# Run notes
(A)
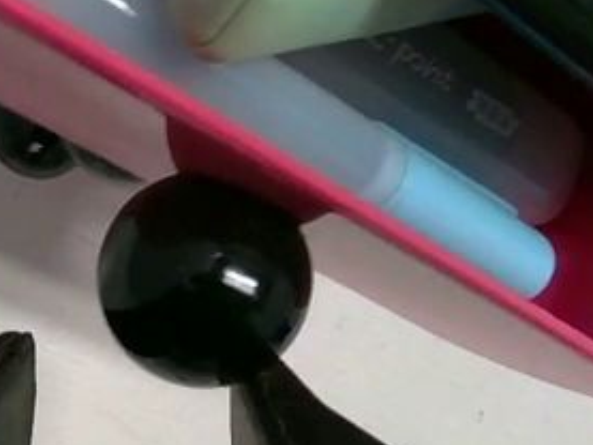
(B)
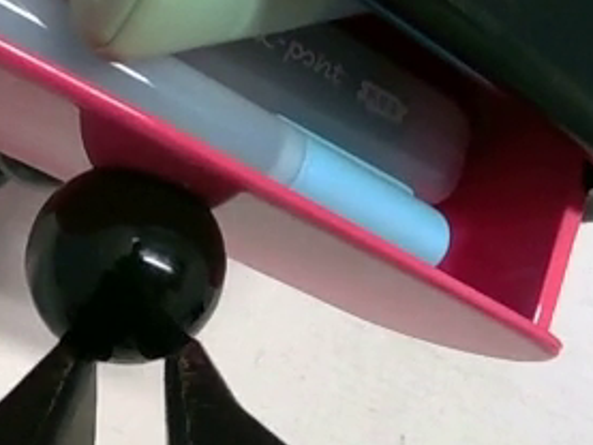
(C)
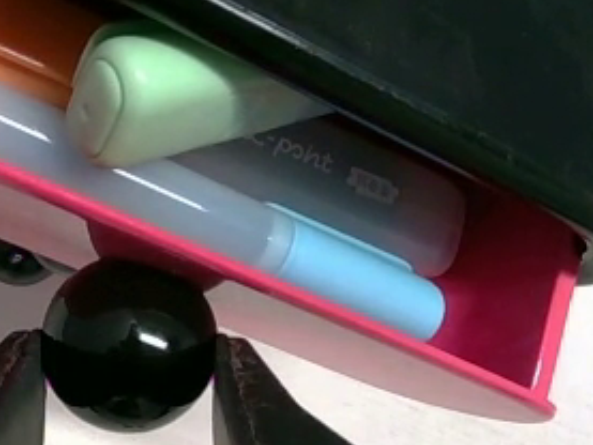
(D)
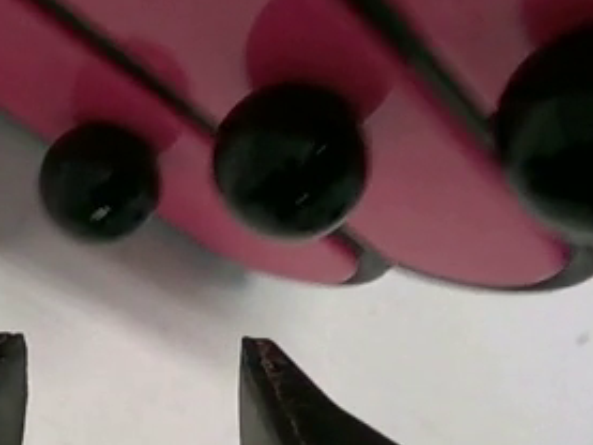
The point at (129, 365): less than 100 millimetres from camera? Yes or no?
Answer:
No.
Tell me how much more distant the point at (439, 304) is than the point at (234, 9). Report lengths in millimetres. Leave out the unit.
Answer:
250
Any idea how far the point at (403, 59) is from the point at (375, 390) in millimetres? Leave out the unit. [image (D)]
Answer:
226
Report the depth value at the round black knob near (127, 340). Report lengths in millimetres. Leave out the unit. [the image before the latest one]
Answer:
133
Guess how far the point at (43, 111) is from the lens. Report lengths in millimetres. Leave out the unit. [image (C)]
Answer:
139
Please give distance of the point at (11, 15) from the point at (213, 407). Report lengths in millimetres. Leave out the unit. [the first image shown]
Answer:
225
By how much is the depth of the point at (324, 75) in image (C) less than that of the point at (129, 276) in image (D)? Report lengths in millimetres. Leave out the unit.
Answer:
121
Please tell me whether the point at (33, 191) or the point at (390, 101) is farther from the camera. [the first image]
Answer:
point at (33, 191)
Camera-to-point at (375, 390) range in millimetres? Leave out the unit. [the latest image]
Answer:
354
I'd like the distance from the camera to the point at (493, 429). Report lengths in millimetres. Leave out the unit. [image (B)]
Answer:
425
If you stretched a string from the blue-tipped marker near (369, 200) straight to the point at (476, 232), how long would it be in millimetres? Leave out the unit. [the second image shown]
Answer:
37
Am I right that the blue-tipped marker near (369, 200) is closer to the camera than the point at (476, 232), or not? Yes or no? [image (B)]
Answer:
Yes.
